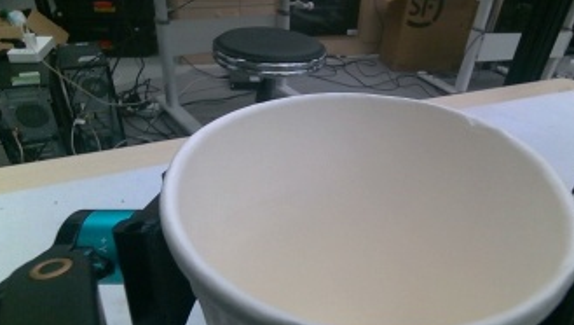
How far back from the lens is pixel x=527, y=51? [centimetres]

Roughly 121.1 centimetres

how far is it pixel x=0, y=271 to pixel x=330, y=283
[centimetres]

Roughly 21.2 centimetres

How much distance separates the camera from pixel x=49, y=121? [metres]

Roughly 1.254 metres

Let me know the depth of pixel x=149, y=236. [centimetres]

Roughly 7.1 centimetres

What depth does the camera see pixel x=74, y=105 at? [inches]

Roughly 55.8 inches

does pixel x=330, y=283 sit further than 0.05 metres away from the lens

Yes

